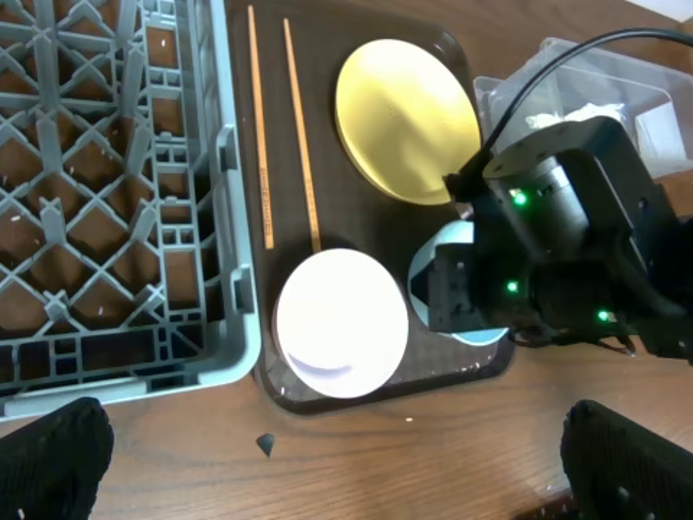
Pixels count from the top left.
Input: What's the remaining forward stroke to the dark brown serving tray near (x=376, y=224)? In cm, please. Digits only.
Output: 36.7
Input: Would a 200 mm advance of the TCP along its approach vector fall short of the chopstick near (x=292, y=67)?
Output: Yes
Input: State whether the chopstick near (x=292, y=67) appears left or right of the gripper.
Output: left
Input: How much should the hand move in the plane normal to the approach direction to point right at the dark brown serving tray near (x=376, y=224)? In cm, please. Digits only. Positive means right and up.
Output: 4.6, -10.2
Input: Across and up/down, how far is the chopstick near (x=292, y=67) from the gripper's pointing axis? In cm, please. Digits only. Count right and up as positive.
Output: -3.7, 4.1
